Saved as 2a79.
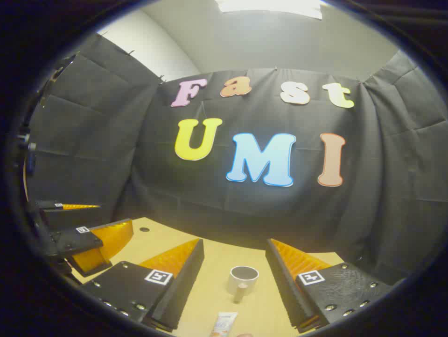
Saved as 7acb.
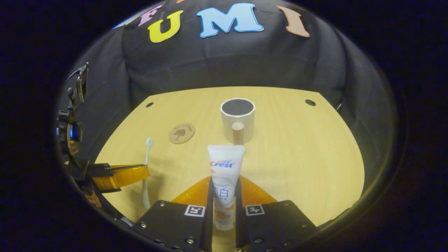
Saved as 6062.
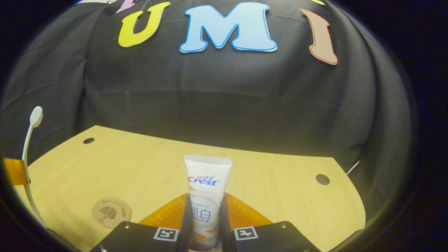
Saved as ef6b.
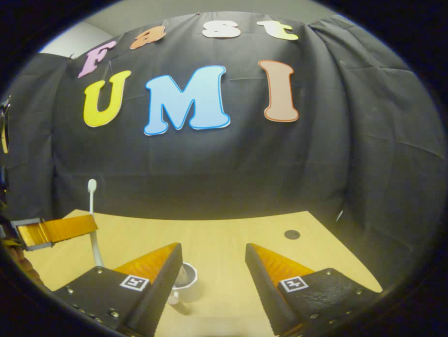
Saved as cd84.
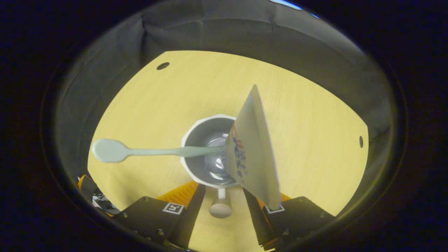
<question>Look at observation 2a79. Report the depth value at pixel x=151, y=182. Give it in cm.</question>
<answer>95.0</answer>
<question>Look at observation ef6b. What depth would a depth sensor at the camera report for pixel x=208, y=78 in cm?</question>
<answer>52.7</answer>
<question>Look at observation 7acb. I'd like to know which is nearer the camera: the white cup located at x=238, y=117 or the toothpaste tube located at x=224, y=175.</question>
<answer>toothpaste tube</answer>
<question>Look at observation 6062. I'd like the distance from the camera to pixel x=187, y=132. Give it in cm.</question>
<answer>52.0</answer>
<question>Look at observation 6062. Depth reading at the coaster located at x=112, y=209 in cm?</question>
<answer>14.3</answer>
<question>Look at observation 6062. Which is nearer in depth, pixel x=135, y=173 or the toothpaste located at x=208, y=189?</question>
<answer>toothpaste located at x=208, y=189</answer>
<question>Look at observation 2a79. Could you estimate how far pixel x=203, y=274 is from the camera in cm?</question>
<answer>36.9</answer>
